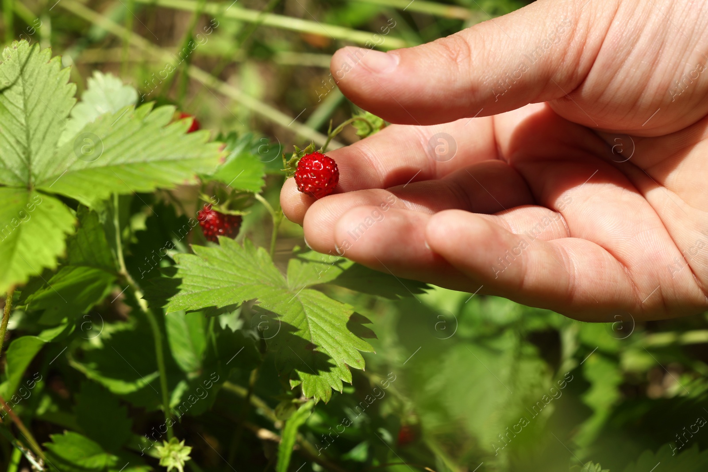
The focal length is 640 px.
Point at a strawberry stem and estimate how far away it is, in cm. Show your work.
Pixel: (148, 317)
Endpoints: (115, 194), (172, 436)
Span in pixels = √((172 − 115)² + (436 − 194)²) = 249 px
Physical span ≈ 7.0 cm
Distance from the camera = focal length × physical span ÷ span in pixels = 640 × 7.0 ÷ 249 = 18.0 cm
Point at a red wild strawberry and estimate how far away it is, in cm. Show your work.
Pixel: (218, 223)
Endpoints: (197, 217), (238, 228)
Span in pixels = √((238 − 197)² + (228 − 217)²) = 42 px
Physical span ≈ 1.3 cm
Distance from the camera = focal length × physical span ÷ span in pixels = 640 × 1.3 ÷ 42 = 19.8 cm
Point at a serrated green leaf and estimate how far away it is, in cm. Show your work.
Pixel: (294, 308)
Endpoints: (178, 255), (361, 368)
Span in pixels = √((361 − 178)² + (368 − 255)²) = 215 px
Physical span ≈ 5.5 cm
Distance from the camera = focal length × physical span ÷ span in pixels = 640 × 5.5 ÷ 215 = 16.4 cm
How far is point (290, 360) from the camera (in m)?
0.158
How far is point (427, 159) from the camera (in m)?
0.209
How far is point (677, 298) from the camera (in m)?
0.188
